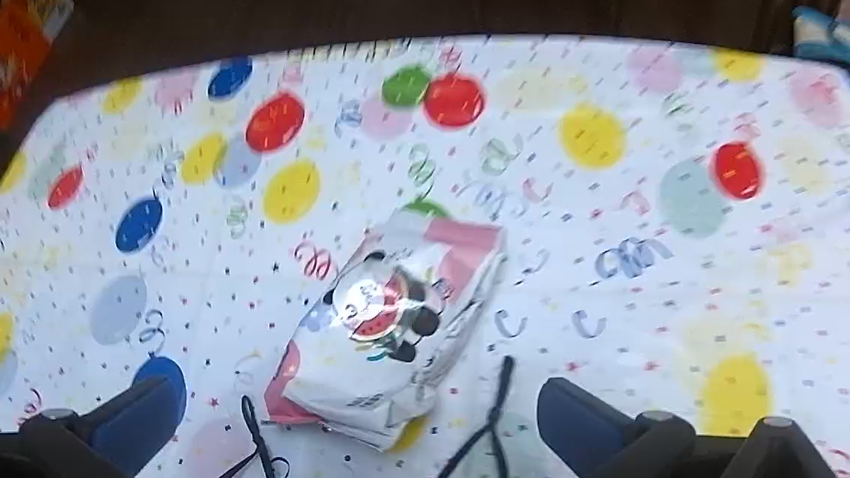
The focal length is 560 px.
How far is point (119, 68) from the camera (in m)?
1.72
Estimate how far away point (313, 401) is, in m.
0.24
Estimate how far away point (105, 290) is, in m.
0.35
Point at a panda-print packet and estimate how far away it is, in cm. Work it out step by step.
Pixel: (361, 368)
Edges: (326, 292), (456, 359)
Apparent size = √((456 - 326)² + (359 - 292)²) = 146 px
True size ≈ 7.0 cm
Distance = focal length × true size / apparent size = 560 × 7.0 / 146 = 26.8 cm
